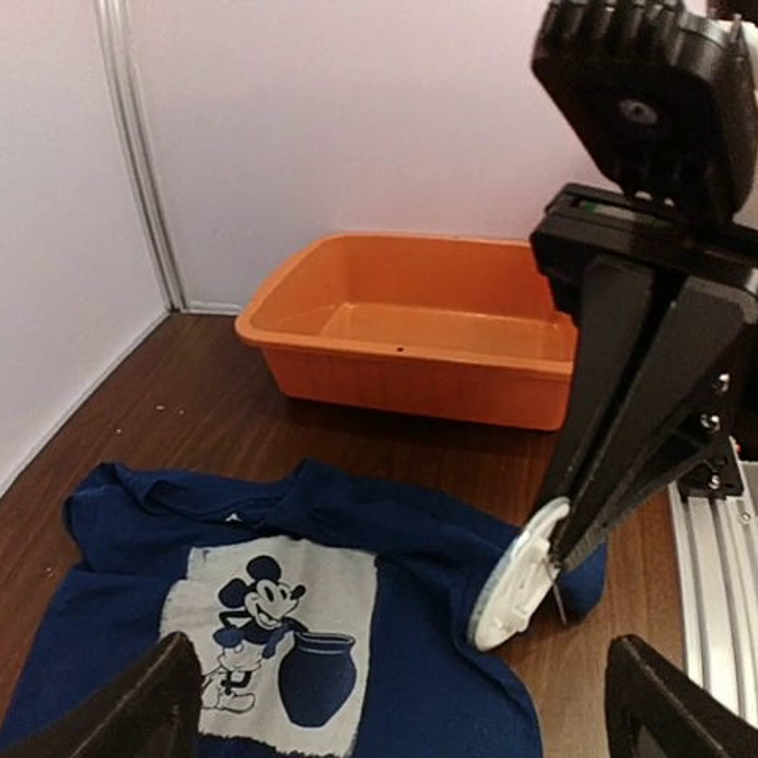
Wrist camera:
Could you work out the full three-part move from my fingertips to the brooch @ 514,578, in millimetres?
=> right 25, up 3 and forward 23
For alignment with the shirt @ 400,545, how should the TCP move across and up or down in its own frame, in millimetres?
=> left 1 and down 187
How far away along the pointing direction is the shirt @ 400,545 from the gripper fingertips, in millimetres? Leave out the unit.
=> 258
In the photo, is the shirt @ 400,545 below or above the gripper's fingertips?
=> above
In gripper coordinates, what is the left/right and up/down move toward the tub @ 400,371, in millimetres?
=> left 3 and down 99
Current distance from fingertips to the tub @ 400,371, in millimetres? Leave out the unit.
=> 415
